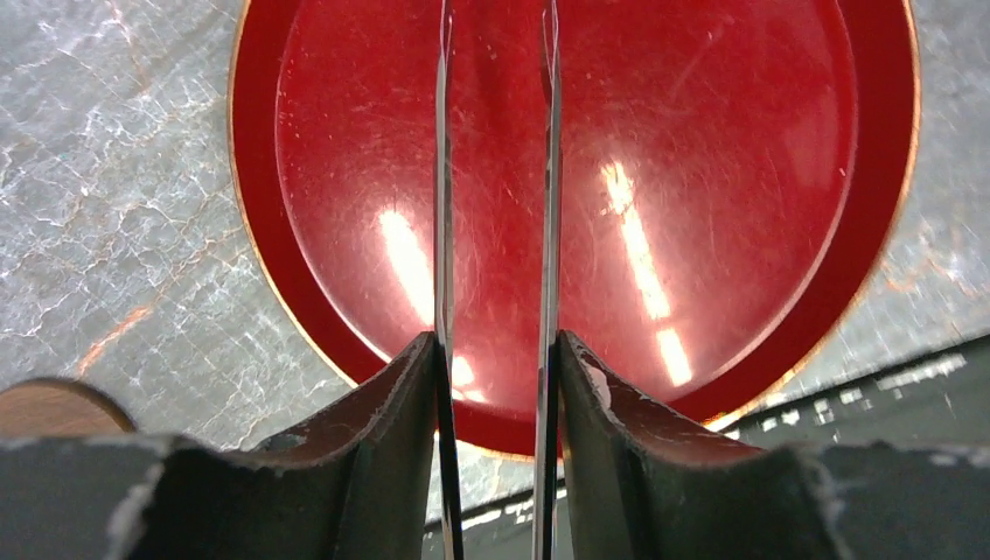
Input: Along the approach vector, what's the offset from the TCP to the red plate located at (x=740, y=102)? In cm, please.
Output: Roughly 13.7 centimeters ahead of the tips.
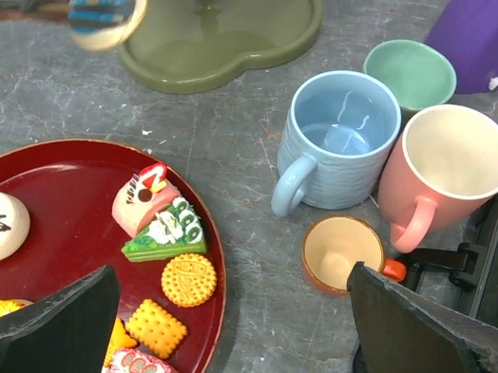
Input: Along the approach vector, what's the offset from the TCP to the green stand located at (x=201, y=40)? In cm, please.
Output: Roughly 38.6 centimeters ahead of the tips.
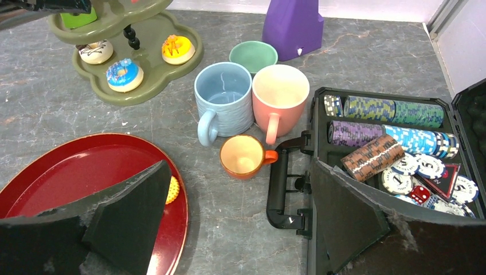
Input: Along the approach vector, what's the offset from the TCP to the green mug located at (x=252, y=54)? In cm, please.
Output: Roughly 34.7 centimeters ahead of the tips.
